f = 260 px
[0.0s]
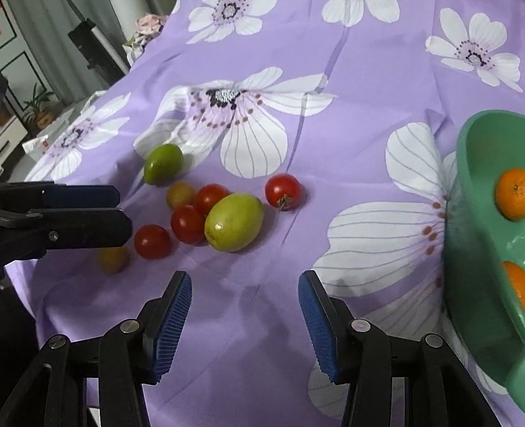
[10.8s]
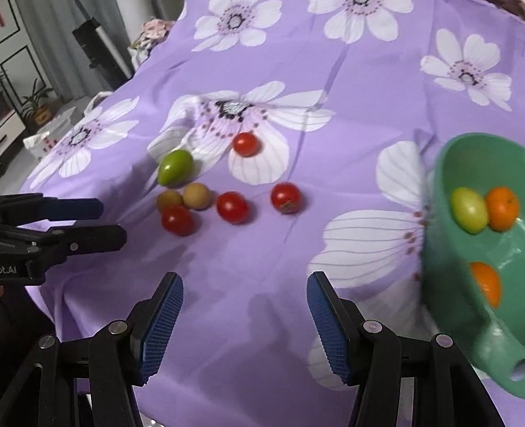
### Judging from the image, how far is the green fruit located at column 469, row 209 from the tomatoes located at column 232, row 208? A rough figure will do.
0.20m.

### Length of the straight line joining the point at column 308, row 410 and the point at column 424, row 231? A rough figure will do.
0.13m.

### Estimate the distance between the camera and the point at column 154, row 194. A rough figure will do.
0.24m.

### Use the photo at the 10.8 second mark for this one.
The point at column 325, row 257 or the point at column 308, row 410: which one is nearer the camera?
The point at column 308, row 410.

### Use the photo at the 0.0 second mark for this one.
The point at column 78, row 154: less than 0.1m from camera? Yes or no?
No.

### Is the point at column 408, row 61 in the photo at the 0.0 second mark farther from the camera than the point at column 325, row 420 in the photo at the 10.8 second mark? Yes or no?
Yes.

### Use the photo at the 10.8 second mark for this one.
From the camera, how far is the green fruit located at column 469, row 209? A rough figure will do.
0.16m.

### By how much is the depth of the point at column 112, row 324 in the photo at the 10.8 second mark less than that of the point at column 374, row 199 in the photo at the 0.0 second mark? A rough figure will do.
0.10m.

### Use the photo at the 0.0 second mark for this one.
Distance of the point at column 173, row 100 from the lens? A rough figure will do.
0.27m.

